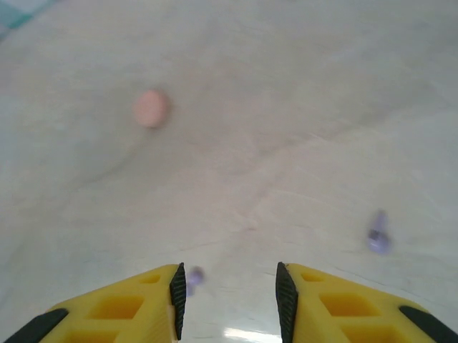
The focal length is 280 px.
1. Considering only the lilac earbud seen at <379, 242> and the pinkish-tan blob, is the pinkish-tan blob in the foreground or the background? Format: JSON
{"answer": "the background"}
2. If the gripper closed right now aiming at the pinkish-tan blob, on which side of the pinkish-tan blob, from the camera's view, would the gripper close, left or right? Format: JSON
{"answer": "right"}
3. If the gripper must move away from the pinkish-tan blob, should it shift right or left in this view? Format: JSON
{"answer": "right"}
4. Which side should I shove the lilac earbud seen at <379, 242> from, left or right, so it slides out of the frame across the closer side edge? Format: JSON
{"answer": "left"}
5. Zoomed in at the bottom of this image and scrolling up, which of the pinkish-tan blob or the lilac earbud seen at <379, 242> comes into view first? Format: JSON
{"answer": "the lilac earbud"}
